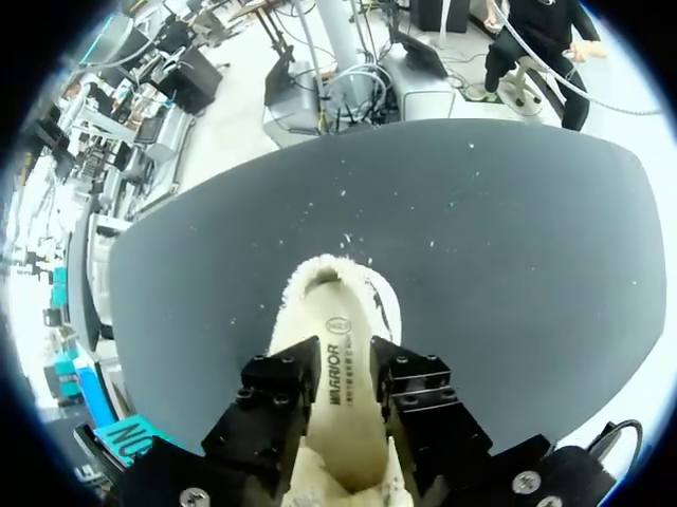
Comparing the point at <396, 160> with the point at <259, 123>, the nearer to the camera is the point at <396, 160>.
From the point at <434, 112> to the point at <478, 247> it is 89.4 cm.
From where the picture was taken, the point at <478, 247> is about 15.2 cm away.
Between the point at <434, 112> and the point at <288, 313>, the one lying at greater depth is the point at <434, 112>.
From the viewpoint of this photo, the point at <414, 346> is 15.6 cm away.
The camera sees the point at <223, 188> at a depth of 21.1 cm.
